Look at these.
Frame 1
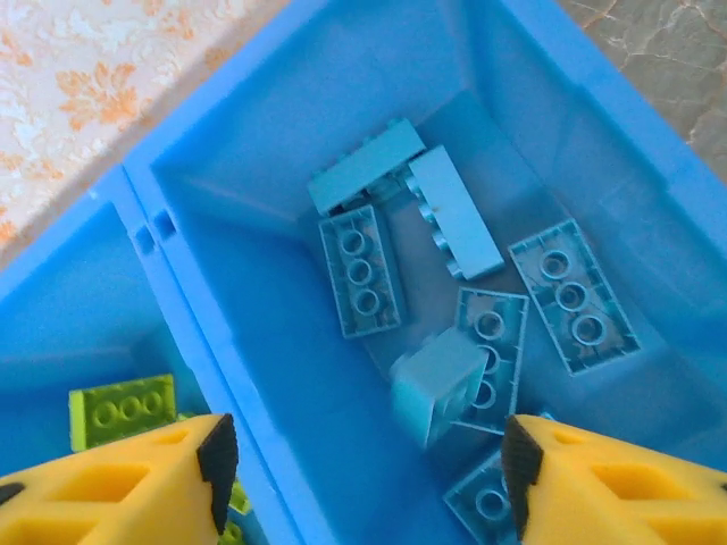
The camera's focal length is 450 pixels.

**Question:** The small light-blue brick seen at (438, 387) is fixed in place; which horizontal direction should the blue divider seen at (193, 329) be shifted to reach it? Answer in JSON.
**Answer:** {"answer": "right"}

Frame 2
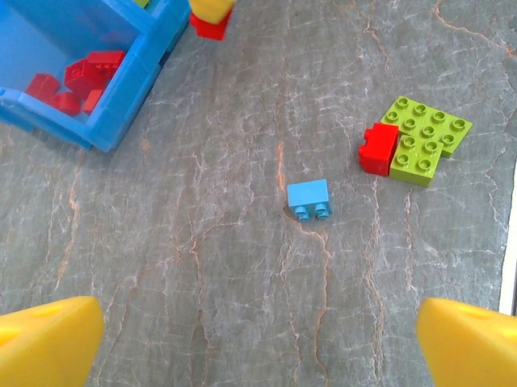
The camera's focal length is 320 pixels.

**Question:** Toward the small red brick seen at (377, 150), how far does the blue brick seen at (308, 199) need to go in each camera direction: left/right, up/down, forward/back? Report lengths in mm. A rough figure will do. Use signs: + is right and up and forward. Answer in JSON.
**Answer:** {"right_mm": 55, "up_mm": 39, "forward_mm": -2}

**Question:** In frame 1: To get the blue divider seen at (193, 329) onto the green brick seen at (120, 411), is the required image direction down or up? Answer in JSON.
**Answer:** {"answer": "down"}

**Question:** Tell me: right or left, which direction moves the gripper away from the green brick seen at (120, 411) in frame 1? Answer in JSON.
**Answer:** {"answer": "right"}

